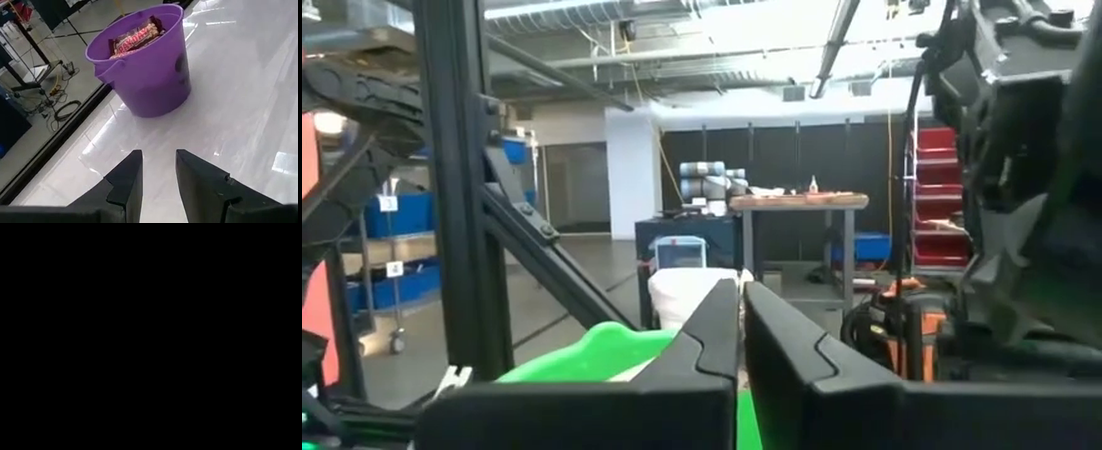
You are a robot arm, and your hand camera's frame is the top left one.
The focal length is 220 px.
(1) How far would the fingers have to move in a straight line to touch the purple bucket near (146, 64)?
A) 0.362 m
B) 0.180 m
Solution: B) 0.180 m
